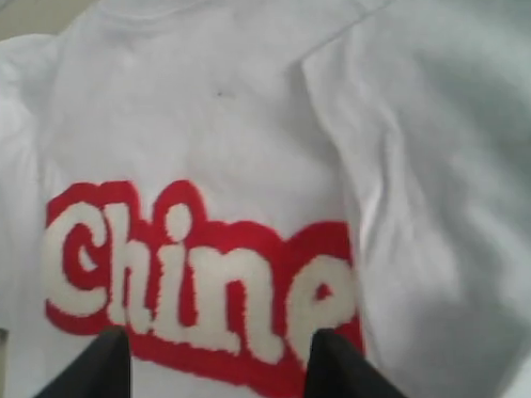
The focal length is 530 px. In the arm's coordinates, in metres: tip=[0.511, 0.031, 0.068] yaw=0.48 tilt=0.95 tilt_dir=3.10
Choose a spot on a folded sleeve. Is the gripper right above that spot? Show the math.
Folded sleeve: pixel (437, 238)
Spot straight below the gripper: (369, 343)
Offset right in the picture: about 0.022 m
Offset up in the picture: about 0.031 m
Picture right, in the arm's axes = (cos(yaw), sin(yaw)) = (cos(0.48), sin(0.48)) = (0.887, 0.462)
Picture up, in the arm's axes = (-sin(yaw), cos(yaw)) = (-0.462, 0.887)
Move = offset right * picture right + offset up * picture up = 0.022 * (0.887, 0.462) + 0.031 * (-0.462, 0.887) = (0.005, 0.038) m
New position = tip + move = (0.511, 0.031) + (0.005, 0.038) = (0.516, 0.069) m
Distance to move = sqrt(0.005^2 + 0.038^2) = 0.038 m
Lined up (within 0.02 m)? 0.038 >= 0.02, so no
